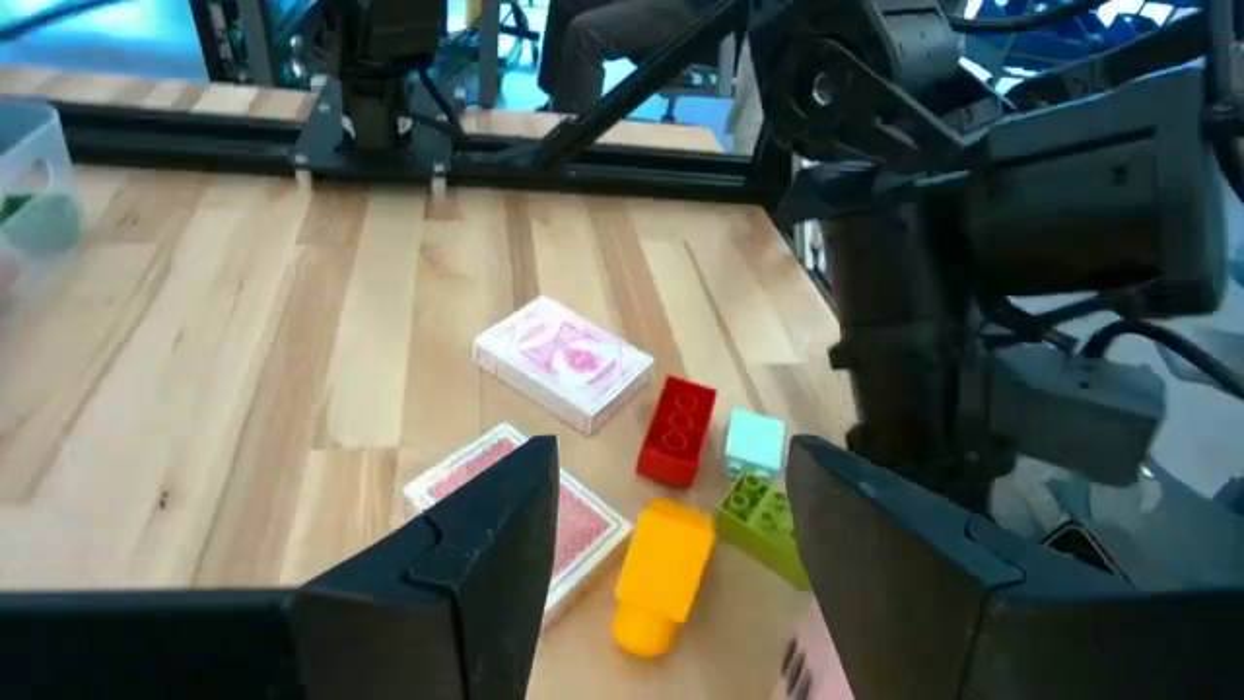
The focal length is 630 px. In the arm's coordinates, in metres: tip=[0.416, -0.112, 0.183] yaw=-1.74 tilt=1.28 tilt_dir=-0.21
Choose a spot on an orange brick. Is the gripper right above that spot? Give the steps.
Orange brick: pixel (661, 566)
Going straight down, the gripper lands: below the picture
Error right in the picture ≈ 0.025 m
Error up in the picture ≈ 0.080 m
Picture right, in the arm's axes = (cos(yaw), sin(yaw)) = (cos(-1.74), sin(-1.74)) = (-0.168, -0.986)
Picture up, in the arm's axes = (-sin(yaw), cos(yaw)) = (0.986, -0.168)
Move = error right · picture right + error up · picture up = 0.025 · (-0.168, -0.986) + 0.080 · (0.986, -0.168) = (0.075, -0.038) m
Goal = tip + move = (0.416, -0.112) + (0.075, -0.038) = (0.491, -0.150) m
Distance to move = √(0.075² + (-0.038)²) = 0.084 m
Lined up (within 0.02 m)? 0.084 ≥ 0.02, so no
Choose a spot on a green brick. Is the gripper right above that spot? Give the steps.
Green brick: pixel (759, 514)
Going straight down, the gripper lands: below the picture
Error right in the picture ≈ 0.080 m
Error up in the picture ≈ 0.129 m
Picture right, in the arm's axes = (cos(yaw), sin(yaw)) = (cos(-1.74), sin(-1.74)) = (-0.168, -0.986)
Picture up, in the arm's axes = (-sin(yaw), cos(yaw)) = (0.986, -0.168)
Move = error right · picture right + error up · picture up = 0.080 · (-0.168, -0.986) + 0.129 · (0.986, -0.168) = (0.114, -0.101) m
Goal = tip + move = (0.416, -0.112) + (0.114, -0.101) = (0.530, -0.213) m
Distance to move = √(0.114² + (-0.101)²) = 0.152 m
Lined up (within 0.02 m)? 0.152 ≥ 0.02, so no
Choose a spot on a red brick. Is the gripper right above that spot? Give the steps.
Red brick: pixel (679, 428)
Going straight down, the gripper lands: below the picture
Error right in the picture ≈ 0.041 m
Error up in the picture ≈ 0.180 m
Picture right, in the arm's axes = (cos(yaw), sin(yaw)) = (cos(-1.74), sin(-1.74)) = (-0.168, -0.986)
Picture up, in the arm's axes = (-sin(yaw), cos(yaw)) = (0.986, -0.168)
Move = error right · picture right + error up · picture up = 0.041 · (-0.168, -0.986) + 0.180 · (0.986, -0.168) = (0.171, -0.071) m
Goal = tip + move = (0.416, -0.112) + (0.171, -0.071) = (0.587, -0.183) m
Distance to move = √(0.171² + (-0.071)²) = 0.185 m
Lined up (within 0.02 m)? 0.185 ≥ 0.02, so no
